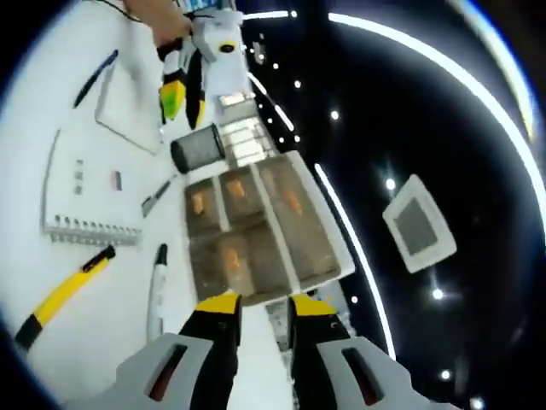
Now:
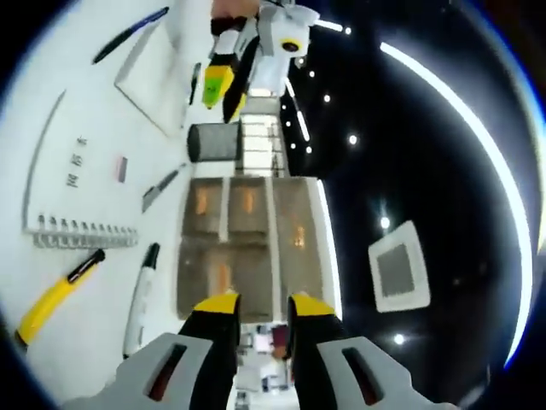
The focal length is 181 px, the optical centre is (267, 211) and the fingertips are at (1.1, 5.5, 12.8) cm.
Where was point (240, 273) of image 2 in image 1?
[248, 255]
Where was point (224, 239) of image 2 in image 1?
[226, 228]
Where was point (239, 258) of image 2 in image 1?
[244, 242]
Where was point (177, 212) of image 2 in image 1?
[179, 217]
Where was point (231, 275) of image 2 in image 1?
[241, 259]
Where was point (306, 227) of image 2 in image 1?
[300, 197]
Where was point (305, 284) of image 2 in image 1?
[316, 249]
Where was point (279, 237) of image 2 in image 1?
[276, 211]
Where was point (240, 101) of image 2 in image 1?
[200, 107]
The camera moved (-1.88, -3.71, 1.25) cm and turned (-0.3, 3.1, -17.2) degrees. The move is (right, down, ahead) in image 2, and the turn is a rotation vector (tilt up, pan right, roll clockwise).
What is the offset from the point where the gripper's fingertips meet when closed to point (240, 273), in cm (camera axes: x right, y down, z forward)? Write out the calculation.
Same point in image 1: (248, 255)
Lens distortion: too large to triangulate
Depth ~ 22.6 cm
Right of the camera ~ -3.6 cm
Down from the camera ~ 8.2 cm
Offset = (right, down, depth) - fingertips = (-3.6, 8.2, 22.6) - (1.1, 5.5, 12.8) = (-4.7, 2.7, 9.8) cm
Between the fingers? no
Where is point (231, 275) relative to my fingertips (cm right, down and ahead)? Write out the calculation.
Same point in image 1: (241, 259)
Lens distortion: too large to triangulate
Depth ~ 22.4 cm
Right of the camera ~ -4.7 cm
Down from the camera ~ 8.4 cm
Offset = (right, down, depth) - fingertips = (-4.7, 8.4, 22.4) - (1.1, 5.5, 12.8) = (-5.8, 2.9, 9.6) cm
Between the fingers? no
